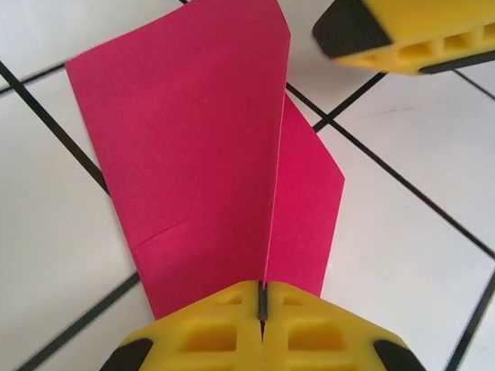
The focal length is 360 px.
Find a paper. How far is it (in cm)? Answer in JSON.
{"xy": [181, 97], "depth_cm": 16.1}
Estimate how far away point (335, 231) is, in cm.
14.5
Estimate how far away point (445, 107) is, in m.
0.199
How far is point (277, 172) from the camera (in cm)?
15.1
